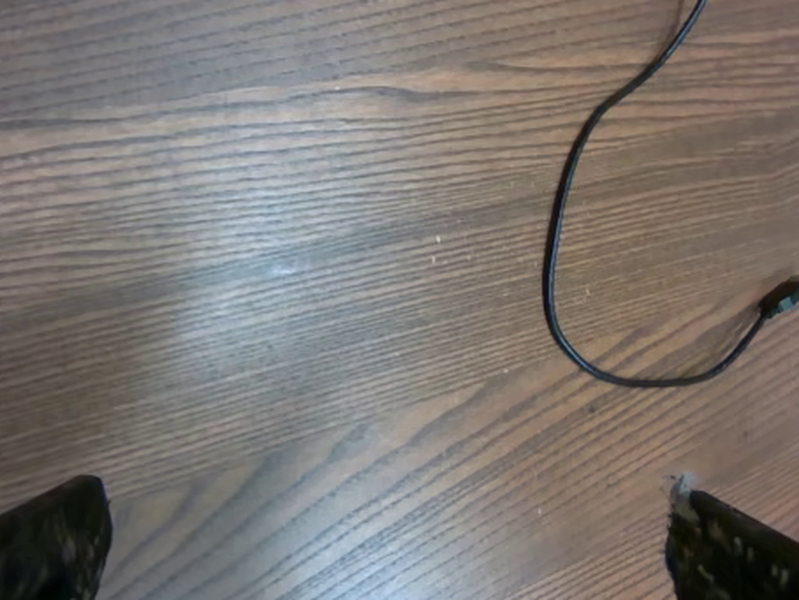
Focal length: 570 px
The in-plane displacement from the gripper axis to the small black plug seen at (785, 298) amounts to 25.8 cm right and 8.7 cm down.
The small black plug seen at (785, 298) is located 38.6 cm from the end effector's fingertips.
